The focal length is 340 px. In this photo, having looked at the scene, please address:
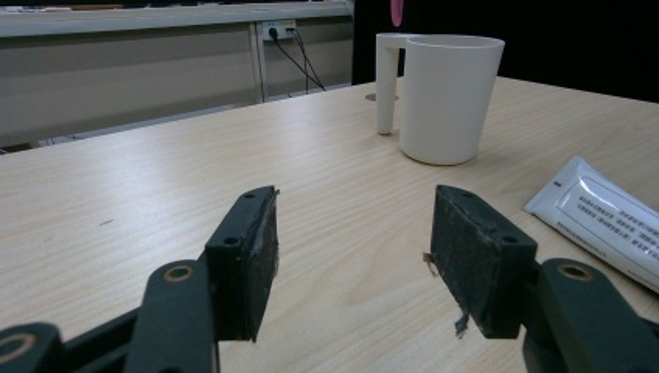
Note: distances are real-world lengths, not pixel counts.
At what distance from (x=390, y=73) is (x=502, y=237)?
276mm

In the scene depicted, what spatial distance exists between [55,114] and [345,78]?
128.2 centimetres

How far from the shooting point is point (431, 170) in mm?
286

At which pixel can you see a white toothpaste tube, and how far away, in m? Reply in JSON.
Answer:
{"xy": [606, 218], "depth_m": 0.179}

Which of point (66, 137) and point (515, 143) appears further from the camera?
point (66, 137)

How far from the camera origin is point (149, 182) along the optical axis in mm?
273

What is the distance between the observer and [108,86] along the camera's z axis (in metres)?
1.236

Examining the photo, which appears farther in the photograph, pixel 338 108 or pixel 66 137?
pixel 66 137

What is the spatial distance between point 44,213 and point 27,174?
0.280ft

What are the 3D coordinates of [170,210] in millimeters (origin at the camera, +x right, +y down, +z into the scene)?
(-113, 17, 238)

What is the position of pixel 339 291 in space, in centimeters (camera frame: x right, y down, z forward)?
(0.5, 5.3, 17.1)

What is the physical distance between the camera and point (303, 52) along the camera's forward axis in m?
1.608

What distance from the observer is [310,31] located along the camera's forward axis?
62.98 inches

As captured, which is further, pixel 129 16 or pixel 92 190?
pixel 129 16

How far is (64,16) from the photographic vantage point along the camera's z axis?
3.653 feet

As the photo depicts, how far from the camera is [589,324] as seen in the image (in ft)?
0.169

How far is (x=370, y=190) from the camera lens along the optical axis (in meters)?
0.259

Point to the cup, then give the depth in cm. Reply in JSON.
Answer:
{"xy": [446, 97], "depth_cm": 25.9}

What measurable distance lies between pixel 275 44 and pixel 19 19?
0.873 m
